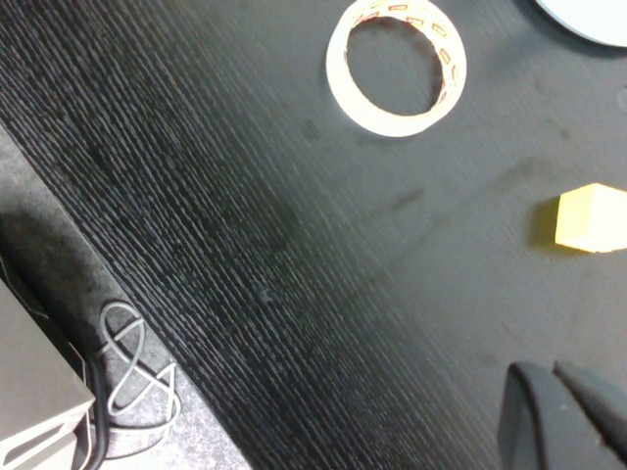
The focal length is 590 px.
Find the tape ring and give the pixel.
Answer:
(338, 74)

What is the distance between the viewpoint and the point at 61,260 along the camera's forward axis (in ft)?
3.87

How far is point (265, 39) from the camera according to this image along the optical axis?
0.41 metres

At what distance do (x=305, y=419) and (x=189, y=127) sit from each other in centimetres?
20.5

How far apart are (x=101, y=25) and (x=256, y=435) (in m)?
0.28

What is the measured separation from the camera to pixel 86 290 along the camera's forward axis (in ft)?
3.89

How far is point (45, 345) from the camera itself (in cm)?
106.8

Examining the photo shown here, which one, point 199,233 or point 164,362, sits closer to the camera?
point 199,233

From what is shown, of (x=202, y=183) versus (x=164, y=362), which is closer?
(x=202, y=183)

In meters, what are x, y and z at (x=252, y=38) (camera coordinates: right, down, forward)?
(-0.037, -0.140, 0.408)

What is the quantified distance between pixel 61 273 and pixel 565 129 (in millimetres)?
1000

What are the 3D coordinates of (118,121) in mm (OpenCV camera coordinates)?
(-119, -76, 377)

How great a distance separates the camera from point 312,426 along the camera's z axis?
38.7 cm

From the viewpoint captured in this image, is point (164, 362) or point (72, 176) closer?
point (72, 176)

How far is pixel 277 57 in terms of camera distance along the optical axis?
0.41 m

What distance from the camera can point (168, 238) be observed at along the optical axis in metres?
0.38

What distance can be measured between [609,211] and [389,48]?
0.20 metres

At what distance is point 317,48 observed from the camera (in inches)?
16.50
